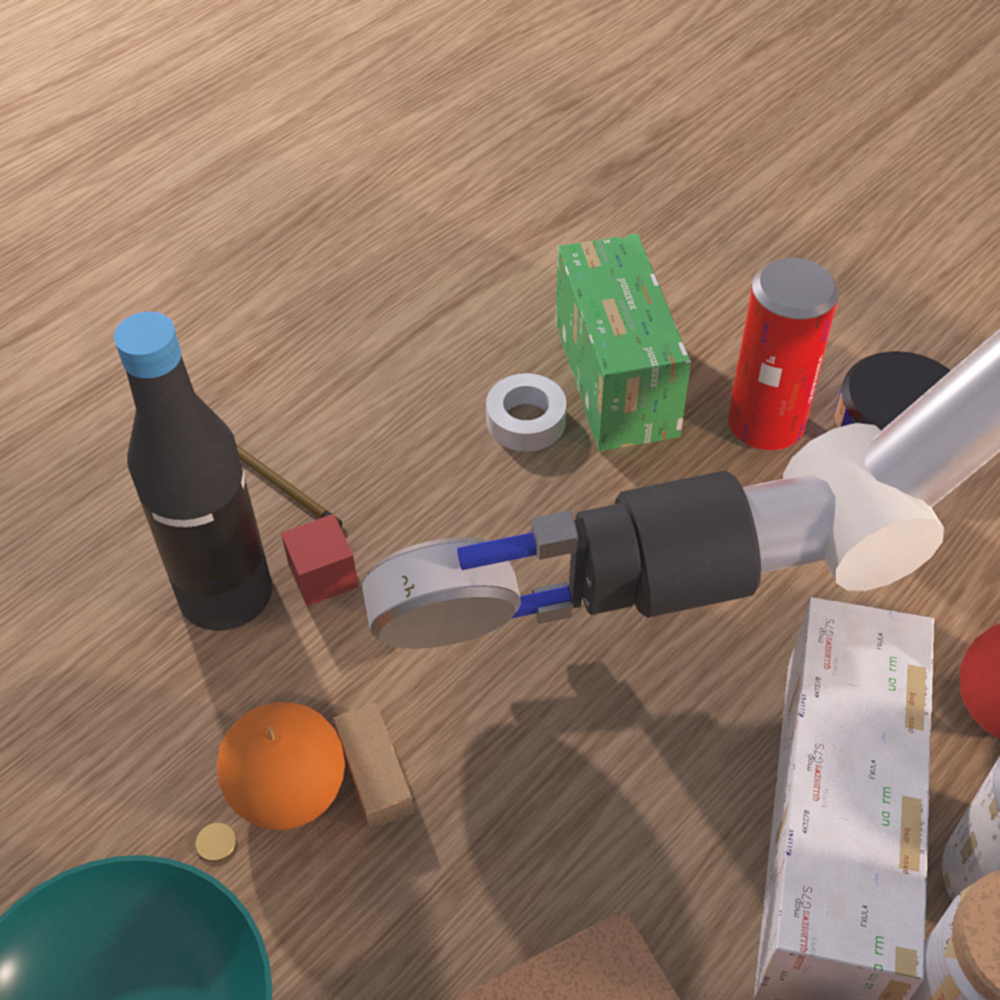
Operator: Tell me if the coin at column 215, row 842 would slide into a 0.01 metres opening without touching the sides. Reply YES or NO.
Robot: NO.
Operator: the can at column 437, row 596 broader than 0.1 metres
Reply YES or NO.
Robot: NO.
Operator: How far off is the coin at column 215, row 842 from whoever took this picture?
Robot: Approximately 0.749 metres.
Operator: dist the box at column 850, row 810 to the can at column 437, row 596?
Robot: Approximately 0.236 metres.
